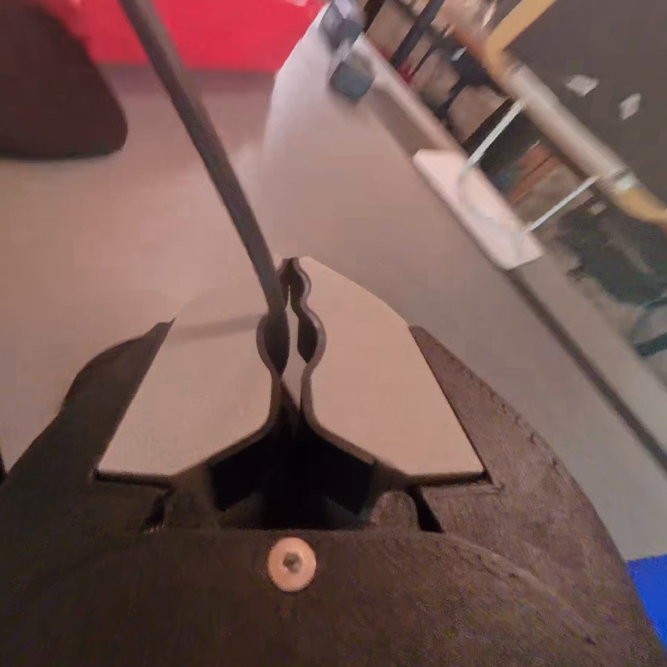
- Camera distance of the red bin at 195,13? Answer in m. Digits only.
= 0.34
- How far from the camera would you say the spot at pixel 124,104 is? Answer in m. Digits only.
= 0.33
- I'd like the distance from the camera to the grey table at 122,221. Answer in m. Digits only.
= 0.27
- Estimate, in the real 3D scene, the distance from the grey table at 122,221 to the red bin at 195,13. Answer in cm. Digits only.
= 24
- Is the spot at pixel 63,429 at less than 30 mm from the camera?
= No
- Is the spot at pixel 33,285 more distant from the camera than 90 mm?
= Yes
